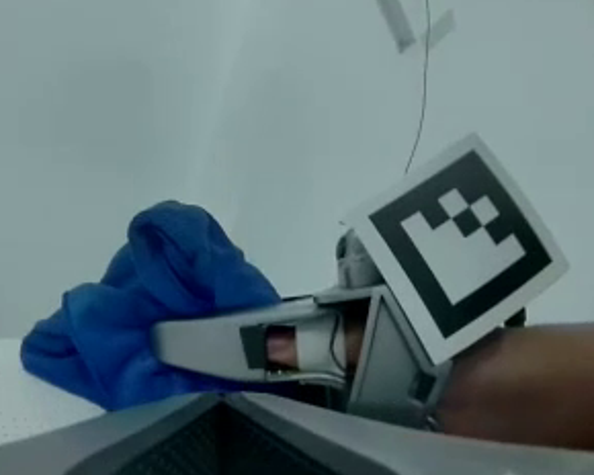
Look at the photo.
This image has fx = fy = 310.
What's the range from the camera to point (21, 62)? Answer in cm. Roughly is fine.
26 centimetres
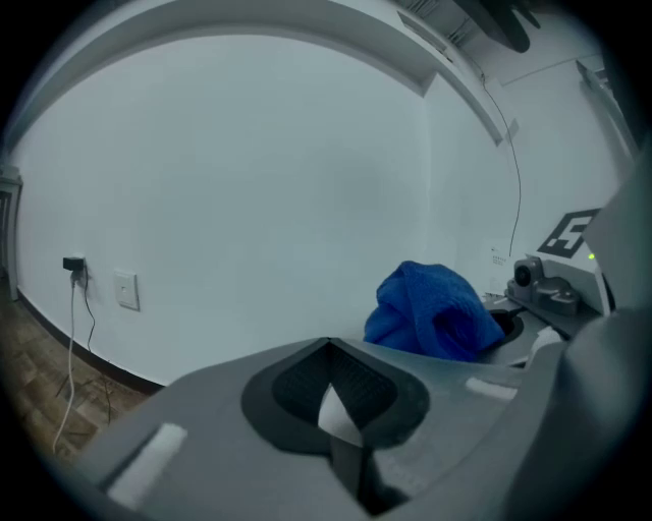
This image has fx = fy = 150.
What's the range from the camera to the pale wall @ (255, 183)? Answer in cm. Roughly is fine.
31 centimetres
